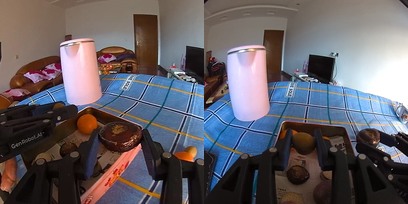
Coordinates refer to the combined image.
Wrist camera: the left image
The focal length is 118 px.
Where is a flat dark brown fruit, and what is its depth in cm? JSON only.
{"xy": [120, 139], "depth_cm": 10.1}
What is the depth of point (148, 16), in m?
3.380
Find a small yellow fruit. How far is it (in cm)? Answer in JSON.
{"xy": [191, 149], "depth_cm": 17.1}
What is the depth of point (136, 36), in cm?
379.0
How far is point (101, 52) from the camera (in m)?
3.631
